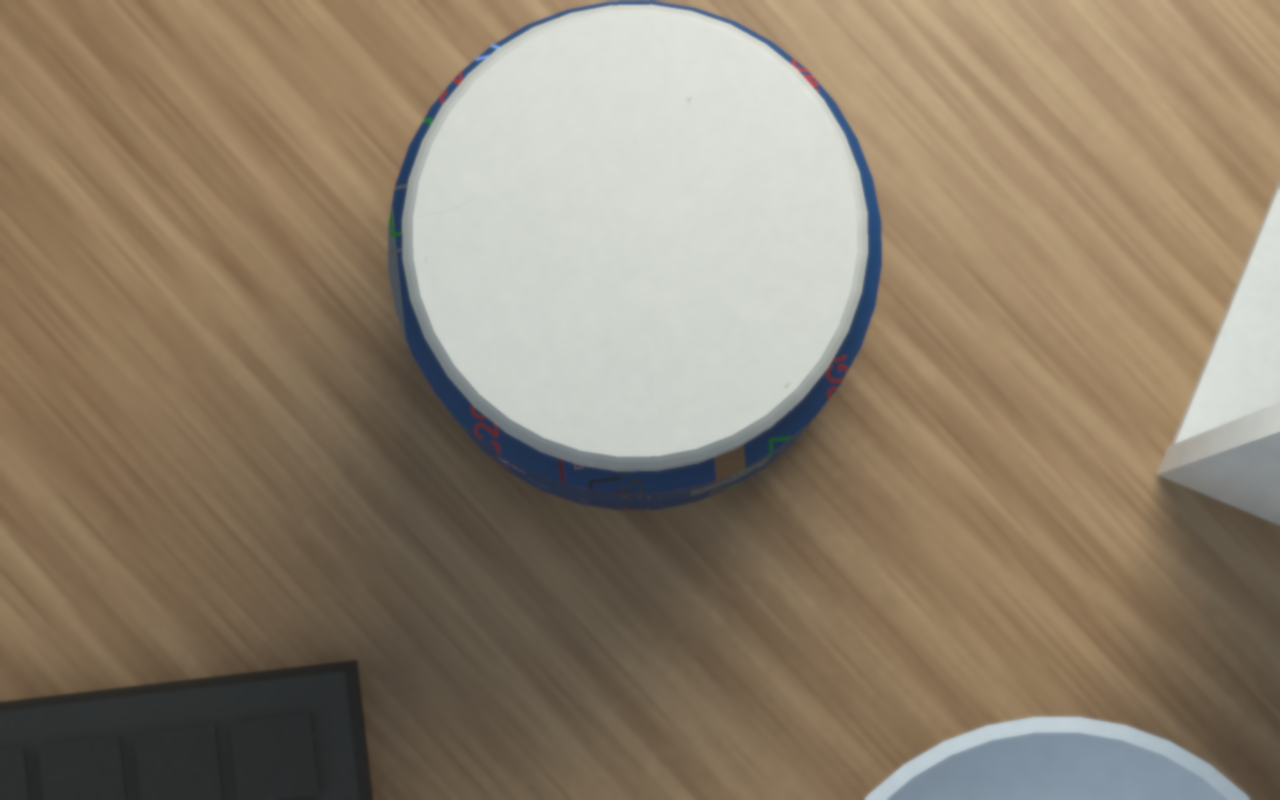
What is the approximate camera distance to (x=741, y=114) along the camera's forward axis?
0.73 metres

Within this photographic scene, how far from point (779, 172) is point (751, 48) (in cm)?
2.2

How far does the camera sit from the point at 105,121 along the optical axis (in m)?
0.85

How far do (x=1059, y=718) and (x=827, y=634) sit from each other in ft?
0.18

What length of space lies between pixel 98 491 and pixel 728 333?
0.17m

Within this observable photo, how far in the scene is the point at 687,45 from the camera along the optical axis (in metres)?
0.74

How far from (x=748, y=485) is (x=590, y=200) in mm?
127

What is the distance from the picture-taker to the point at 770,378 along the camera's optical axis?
732mm

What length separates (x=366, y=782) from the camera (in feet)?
2.72

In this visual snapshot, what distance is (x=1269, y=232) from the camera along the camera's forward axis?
843 millimetres

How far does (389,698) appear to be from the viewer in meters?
0.84

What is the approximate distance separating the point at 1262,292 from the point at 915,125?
0.08 m

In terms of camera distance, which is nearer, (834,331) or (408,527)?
(834,331)

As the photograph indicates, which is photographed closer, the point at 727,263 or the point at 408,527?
the point at 727,263

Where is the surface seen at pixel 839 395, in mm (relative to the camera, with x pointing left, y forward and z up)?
(-40, 847, 1)

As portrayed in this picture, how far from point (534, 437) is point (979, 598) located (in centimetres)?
14.6

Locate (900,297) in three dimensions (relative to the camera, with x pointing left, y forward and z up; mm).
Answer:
(-53, 848, 21)

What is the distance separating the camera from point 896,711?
843 millimetres

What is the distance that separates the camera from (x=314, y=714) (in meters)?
0.83

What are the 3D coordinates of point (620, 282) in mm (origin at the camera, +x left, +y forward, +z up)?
(3, 733, 21)
